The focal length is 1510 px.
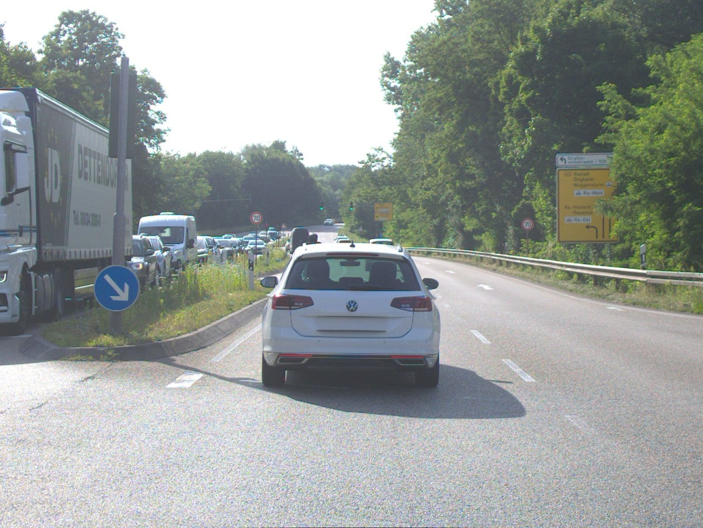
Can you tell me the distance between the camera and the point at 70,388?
14726mm

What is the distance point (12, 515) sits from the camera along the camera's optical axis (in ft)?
26.6

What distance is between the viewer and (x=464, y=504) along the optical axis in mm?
8651

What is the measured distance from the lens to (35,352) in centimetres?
1905

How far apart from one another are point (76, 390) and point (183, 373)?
1809 mm

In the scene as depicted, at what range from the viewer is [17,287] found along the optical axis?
22.7m

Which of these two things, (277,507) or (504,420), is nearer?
(277,507)

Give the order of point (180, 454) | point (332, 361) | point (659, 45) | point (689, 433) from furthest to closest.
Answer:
1. point (659, 45)
2. point (332, 361)
3. point (689, 433)
4. point (180, 454)

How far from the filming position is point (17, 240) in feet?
74.4

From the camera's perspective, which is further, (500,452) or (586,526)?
(500,452)

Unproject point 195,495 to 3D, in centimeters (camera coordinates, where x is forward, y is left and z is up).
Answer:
(884, 91, -135)

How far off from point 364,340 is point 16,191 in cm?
1056

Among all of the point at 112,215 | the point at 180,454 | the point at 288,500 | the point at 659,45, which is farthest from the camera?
the point at 659,45

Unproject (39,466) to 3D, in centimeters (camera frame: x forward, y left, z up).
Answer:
(989, 205, -132)

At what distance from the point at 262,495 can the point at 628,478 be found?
8.09 ft

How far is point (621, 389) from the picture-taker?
50.2ft

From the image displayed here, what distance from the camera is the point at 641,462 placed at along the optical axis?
10.2 meters

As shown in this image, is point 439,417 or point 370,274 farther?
point 370,274

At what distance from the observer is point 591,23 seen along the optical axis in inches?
2812

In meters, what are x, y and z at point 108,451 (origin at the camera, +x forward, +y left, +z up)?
(10.60, 1.71, -1.31)

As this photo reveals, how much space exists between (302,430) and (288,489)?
8.88 feet

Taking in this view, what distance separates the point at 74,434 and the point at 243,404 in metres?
2.32

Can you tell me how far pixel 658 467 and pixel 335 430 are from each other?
9.25 feet
